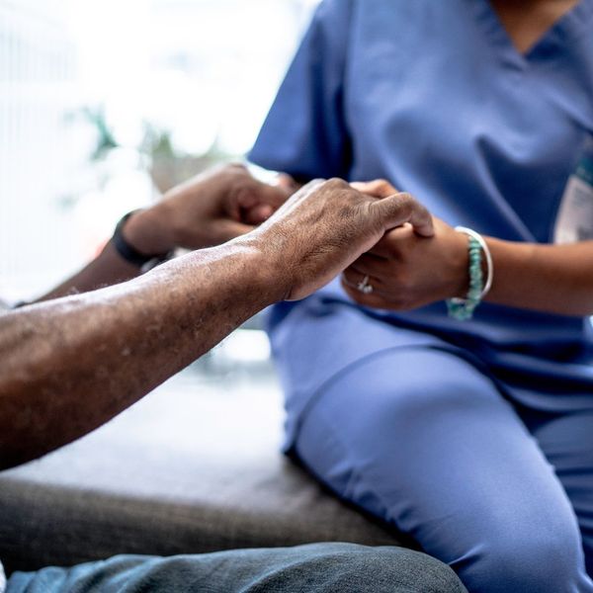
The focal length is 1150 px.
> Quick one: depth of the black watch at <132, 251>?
1.084m
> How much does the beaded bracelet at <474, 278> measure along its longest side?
0.074m
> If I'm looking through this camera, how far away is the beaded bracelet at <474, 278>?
0.983m
